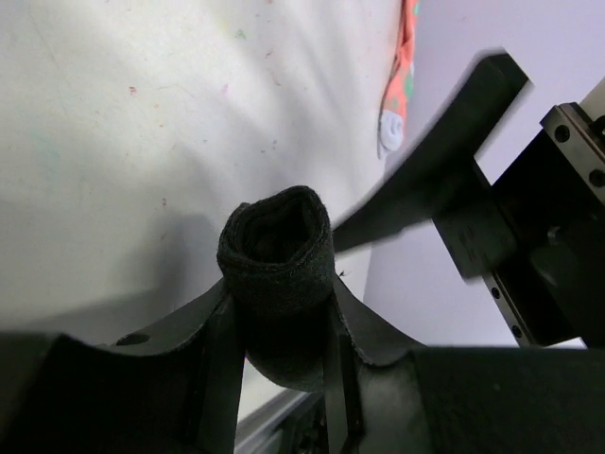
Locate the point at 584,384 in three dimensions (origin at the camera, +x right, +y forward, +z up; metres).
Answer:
(0.024, 0.031, -0.013)

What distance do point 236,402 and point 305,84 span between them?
0.744 feet

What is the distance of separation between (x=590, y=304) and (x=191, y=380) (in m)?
0.14

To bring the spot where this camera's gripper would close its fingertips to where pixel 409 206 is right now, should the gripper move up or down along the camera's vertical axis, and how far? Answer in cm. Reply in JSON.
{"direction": "up", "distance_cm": 2.8}

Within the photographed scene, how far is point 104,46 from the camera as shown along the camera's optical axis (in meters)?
0.11

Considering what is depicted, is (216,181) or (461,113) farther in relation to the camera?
(216,181)

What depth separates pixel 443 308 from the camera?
642 millimetres

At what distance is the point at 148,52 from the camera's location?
5.08 inches

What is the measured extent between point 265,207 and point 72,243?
0.196ft

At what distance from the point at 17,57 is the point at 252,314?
0.297 feet

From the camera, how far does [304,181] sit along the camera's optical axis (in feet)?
0.97

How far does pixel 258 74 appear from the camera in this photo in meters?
0.20

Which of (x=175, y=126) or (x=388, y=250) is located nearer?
(x=175, y=126)

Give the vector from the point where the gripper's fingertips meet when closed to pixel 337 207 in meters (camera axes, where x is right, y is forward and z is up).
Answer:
(0.044, 0.248, 0.041)

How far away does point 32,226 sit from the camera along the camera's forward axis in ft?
0.33

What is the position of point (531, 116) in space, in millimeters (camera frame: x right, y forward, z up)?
(407, 646, 199)

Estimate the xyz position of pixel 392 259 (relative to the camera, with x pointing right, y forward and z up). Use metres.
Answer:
(0.169, 0.682, -0.056)

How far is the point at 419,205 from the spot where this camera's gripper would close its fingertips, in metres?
0.07

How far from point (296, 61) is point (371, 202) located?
132 mm

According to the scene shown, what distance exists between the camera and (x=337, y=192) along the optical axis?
0.39m

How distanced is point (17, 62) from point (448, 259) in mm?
657

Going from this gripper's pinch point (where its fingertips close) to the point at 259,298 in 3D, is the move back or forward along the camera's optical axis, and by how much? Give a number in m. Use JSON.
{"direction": "back", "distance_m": 0.043}

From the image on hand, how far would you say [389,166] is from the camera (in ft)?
2.35

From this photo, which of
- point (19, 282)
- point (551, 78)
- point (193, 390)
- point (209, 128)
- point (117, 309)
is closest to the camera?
point (193, 390)

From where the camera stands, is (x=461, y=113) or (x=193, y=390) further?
(x=461, y=113)

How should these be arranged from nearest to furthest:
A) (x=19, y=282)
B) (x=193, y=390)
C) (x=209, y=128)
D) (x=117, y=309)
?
(x=193, y=390) → (x=19, y=282) → (x=117, y=309) → (x=209, y=128)

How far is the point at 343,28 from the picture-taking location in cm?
33.6
